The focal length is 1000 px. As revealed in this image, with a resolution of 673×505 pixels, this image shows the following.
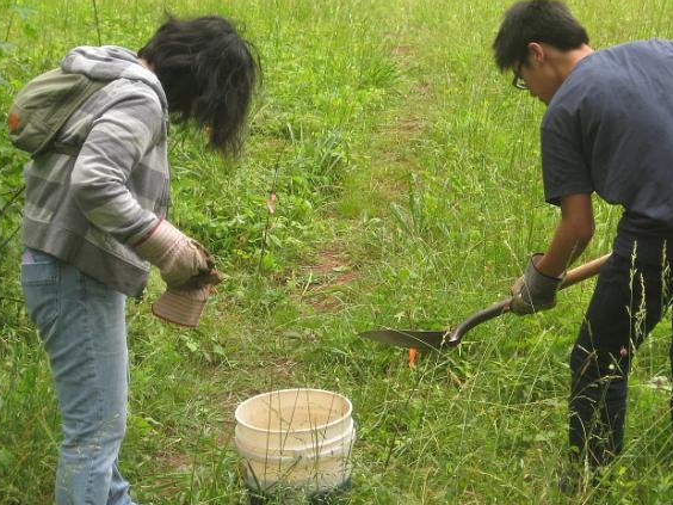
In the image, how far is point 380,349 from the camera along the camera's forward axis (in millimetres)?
4330

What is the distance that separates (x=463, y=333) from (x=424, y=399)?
0.98ft

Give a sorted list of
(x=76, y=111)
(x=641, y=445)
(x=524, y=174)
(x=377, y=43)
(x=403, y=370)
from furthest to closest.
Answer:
(x=377, y=43) → (x=524, y=174) → (x=403, y=370) → (x=641, y=445) → (x=76, y=111)

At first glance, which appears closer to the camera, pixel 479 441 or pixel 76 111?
pixel 76 111

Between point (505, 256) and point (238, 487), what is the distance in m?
2.04

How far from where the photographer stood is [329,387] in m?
4.20

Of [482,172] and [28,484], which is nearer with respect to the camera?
[28,484]

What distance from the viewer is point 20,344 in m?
4.13

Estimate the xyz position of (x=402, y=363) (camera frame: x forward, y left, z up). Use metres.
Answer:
(4.19, -0.28, -0.46)

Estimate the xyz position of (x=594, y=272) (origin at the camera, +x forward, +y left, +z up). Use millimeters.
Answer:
(3412, -885, -70)

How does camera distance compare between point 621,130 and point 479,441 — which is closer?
point 621,130

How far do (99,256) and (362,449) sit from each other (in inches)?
55.1

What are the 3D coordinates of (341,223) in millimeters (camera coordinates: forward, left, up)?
(5885, -32, 169)

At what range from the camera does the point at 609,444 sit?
3048mm

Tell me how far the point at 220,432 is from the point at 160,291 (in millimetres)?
1189

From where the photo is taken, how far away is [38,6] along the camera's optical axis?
821 centimetres

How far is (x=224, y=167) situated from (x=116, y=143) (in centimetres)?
368

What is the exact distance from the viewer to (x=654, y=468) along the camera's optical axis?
2.95 metres

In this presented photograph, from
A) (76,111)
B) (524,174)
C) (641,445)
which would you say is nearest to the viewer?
(76,111)

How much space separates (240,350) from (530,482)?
1833mm

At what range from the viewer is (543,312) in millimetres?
4298

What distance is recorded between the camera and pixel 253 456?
307 centimetres

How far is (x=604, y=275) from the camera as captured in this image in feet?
9.81
